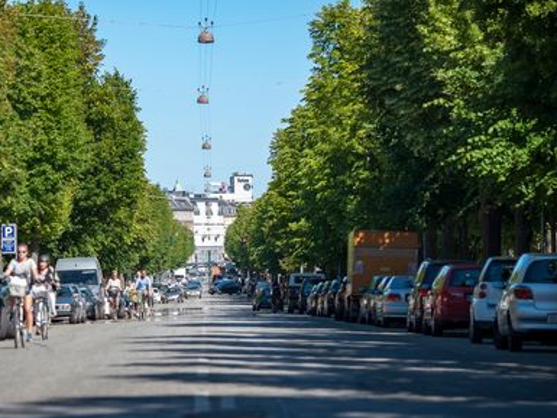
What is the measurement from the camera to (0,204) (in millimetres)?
71205

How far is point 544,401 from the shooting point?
18.4m

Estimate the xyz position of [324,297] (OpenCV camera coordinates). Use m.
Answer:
(1.85, 3.53, 77.43)

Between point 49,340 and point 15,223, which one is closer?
point 49,340

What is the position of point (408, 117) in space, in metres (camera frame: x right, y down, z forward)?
(3.75, -2.63, 55.83)

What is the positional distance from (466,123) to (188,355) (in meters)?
24.0

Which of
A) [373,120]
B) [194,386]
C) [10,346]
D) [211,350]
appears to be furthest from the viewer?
[373,120]

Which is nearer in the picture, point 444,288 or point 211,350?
point 211,350

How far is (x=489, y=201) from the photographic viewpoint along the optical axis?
5702 cm

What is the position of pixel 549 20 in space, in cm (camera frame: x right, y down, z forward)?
(498, -346, 3576)

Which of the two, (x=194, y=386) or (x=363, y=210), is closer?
(x=194, y=386)

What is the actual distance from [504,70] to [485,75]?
9250mm

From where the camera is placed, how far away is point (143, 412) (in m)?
15.9

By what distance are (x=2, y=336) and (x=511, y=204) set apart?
681 inches

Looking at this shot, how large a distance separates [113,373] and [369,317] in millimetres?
36177

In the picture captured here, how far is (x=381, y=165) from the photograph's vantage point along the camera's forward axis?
66374mm

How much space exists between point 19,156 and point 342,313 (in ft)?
43.4

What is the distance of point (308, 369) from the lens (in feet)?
78.6

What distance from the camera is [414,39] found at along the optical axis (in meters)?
57.3

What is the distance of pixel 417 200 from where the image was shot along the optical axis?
62.5 meters

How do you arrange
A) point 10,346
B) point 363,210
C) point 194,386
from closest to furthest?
point 194,386 < point 10,346 < point 363,210

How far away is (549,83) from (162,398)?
21.9 m

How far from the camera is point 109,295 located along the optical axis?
7602cm
